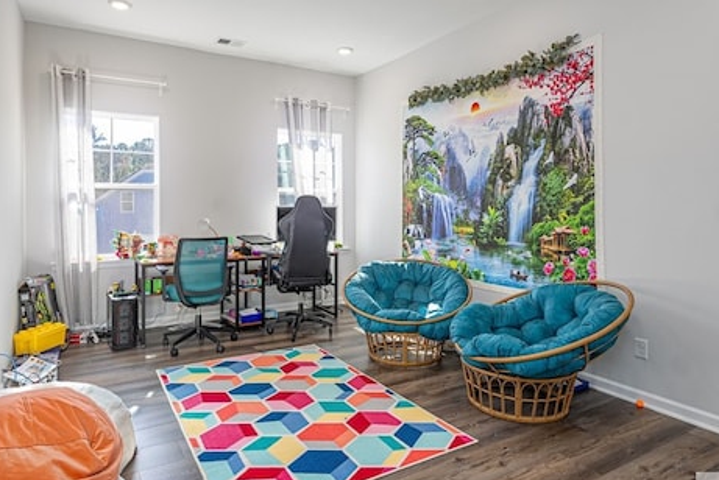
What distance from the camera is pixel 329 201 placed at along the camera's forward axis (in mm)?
5713

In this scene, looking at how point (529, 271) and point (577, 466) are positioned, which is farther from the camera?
point (529, 271)

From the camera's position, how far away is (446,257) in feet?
14.8

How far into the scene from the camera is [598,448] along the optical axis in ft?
8.36

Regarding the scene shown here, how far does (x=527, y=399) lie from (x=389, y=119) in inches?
135

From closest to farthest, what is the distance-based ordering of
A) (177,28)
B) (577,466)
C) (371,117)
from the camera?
(577,466)
(177,28)
(371,117)

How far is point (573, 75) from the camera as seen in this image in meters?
3.28

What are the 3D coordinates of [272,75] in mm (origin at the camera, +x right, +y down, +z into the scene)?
(-1002, -1894, 5285)

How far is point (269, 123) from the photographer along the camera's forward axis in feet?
17.4

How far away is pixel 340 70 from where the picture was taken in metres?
5.61

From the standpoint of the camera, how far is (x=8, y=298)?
3.37 meters

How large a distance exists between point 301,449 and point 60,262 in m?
3.16

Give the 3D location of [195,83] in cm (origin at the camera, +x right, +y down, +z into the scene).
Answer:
(-173, -166, 487)

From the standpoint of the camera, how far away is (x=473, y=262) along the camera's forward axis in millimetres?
4222

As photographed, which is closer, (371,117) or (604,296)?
(604,296)

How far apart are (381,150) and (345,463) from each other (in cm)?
373

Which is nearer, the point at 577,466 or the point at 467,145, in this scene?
the point at 577,466

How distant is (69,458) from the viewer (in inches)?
68.1

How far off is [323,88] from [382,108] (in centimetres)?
83

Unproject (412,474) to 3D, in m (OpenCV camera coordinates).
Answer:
(0.25, 1.10, 2.31)

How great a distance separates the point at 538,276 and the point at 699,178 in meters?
1.26

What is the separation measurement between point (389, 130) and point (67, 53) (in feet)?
10.7

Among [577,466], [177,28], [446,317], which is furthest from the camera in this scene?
[177,28]
